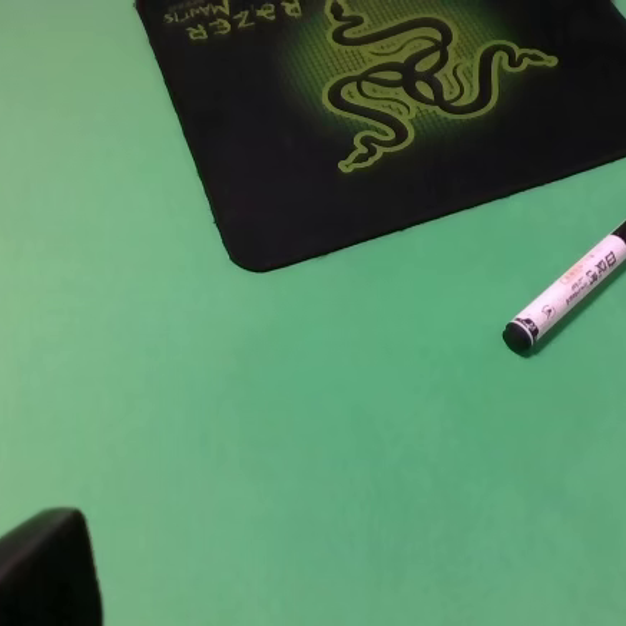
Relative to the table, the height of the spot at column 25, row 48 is 0 mm.
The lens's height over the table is 354 mm.
